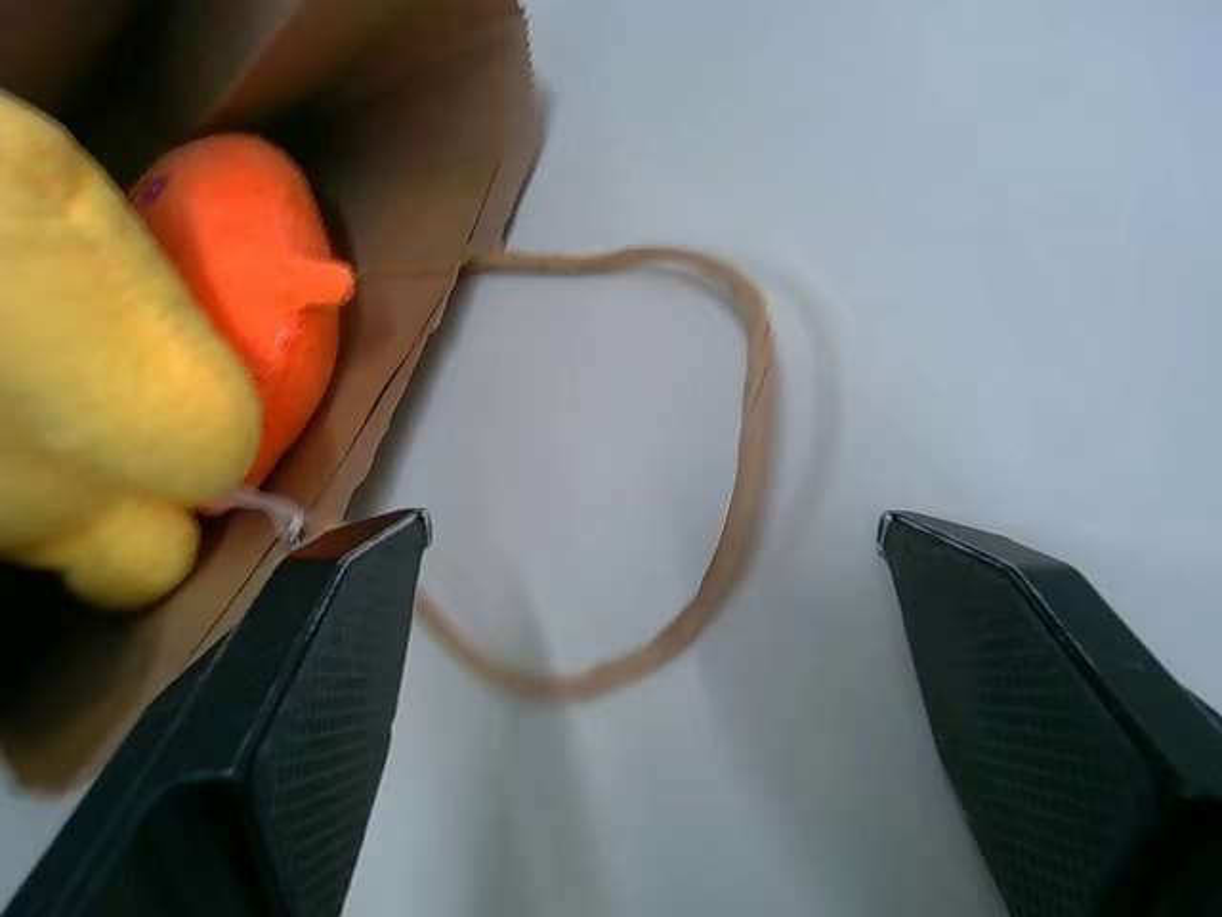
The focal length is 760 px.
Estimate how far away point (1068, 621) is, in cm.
6.7
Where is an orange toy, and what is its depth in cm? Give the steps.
Pixel: (258, 287)
Opposite edges: (205, 141), (312, 417)
Size in the image = sqrt((312 - 205)**2 + (417 - 141)**2) = 296 px
Actual size ~ 6.7 cm
Depth = focal length * actual size / size in the image = 760 * 6.7 / 296 = 17.2 cm
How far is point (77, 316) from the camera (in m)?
0.125
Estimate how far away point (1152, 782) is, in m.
0.055
